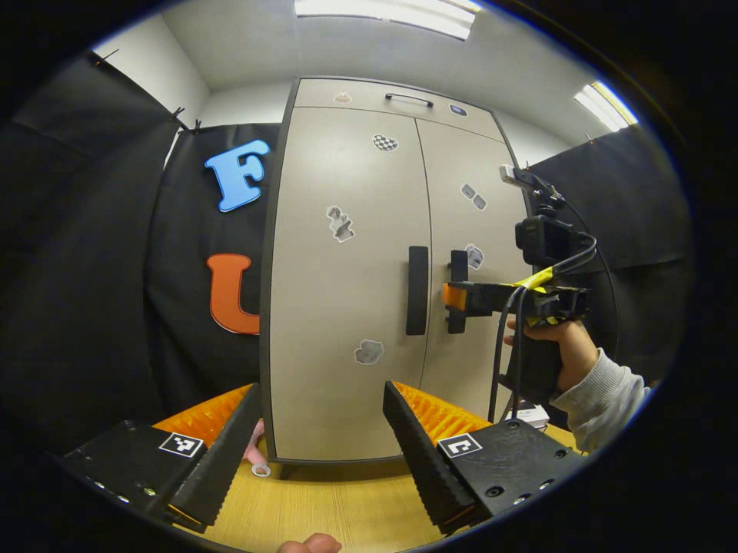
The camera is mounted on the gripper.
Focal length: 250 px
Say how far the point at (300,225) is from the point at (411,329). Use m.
Somewhere around 0.257 m.
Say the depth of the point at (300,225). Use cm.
Around 37.5 cm.
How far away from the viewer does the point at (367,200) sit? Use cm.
The point at (367,200) sits about 40.0 cm away.
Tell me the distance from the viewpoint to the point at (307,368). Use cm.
About 36.9 cm.
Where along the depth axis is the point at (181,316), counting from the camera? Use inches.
26.8 in or so.
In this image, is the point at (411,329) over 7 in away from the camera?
Yes.
